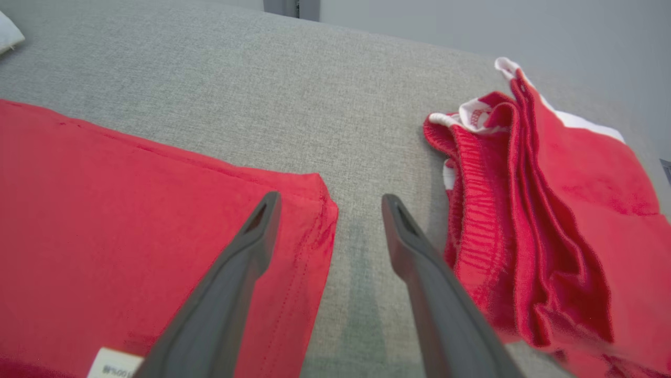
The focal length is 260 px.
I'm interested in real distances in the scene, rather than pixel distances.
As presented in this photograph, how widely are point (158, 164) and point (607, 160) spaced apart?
0.890ft

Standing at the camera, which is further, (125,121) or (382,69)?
(382,69)

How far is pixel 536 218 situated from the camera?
0.351 feet

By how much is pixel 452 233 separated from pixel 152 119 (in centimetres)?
19.8

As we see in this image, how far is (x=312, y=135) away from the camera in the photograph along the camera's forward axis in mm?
173

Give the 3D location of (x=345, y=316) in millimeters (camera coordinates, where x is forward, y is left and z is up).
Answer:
(130, -6, -66)

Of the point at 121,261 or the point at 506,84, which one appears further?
the point at 506,84

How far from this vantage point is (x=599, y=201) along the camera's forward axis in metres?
0.138

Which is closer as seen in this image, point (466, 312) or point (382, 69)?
point (466, 312)

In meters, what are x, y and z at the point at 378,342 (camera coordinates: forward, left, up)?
(0.127, -0.022, -0.078)

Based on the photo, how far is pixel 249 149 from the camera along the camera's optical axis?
0.534 ft

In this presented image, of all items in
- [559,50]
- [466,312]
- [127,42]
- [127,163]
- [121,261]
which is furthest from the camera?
[559,50]

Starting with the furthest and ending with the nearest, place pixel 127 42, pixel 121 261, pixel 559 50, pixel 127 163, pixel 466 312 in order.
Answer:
pixel 559 50 > pixel 127 42 > pixel 127 163 > pixel 121 261 > pixel 466 312

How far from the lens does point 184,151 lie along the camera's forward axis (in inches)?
6.03

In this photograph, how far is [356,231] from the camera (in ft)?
0.484

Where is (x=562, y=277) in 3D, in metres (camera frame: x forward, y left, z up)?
(0.095, -0.088, -0.035)

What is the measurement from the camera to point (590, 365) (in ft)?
0.381

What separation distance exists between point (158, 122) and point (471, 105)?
0.653 feet

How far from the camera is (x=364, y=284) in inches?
5.38

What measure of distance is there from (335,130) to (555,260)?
0.444 feet

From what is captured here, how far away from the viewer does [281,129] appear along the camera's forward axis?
0.566 ft

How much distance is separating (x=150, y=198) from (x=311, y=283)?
0.100 m

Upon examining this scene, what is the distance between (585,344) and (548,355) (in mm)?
45
